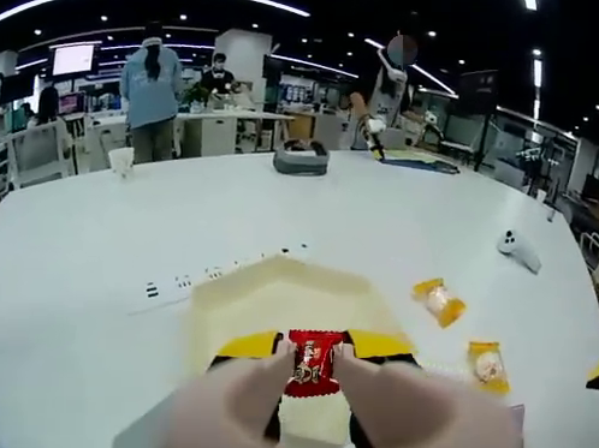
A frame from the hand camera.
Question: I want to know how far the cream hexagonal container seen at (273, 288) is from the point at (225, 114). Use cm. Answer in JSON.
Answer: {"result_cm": 264.7}

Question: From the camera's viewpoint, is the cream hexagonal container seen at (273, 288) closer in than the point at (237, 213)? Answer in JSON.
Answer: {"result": true}

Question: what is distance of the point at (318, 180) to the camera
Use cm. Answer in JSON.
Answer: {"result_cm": 69.9}

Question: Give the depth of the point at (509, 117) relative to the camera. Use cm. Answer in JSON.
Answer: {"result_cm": 377.4}

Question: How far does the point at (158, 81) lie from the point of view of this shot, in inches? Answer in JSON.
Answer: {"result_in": 53.5}

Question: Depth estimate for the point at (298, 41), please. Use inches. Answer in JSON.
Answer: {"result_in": 181.9}

